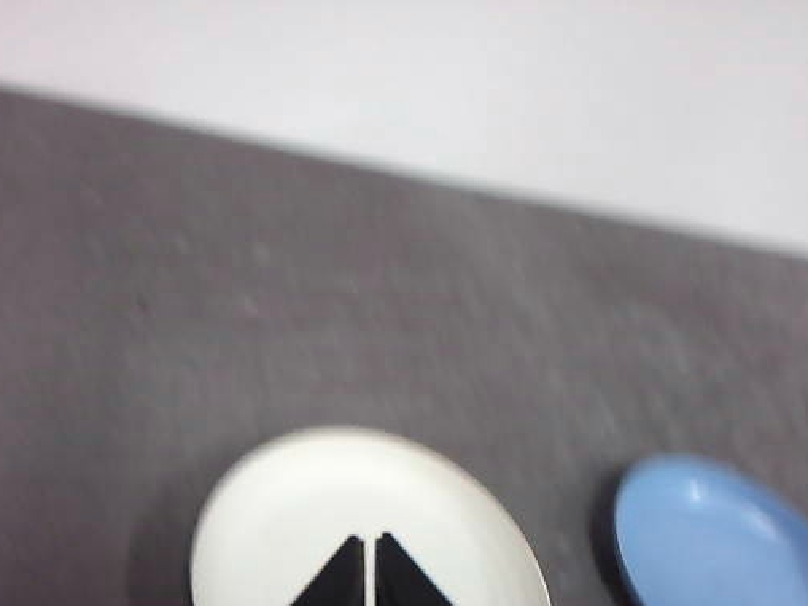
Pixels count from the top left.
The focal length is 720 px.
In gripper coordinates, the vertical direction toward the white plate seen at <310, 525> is down.
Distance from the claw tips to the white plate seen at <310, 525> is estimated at 0.31 metres.
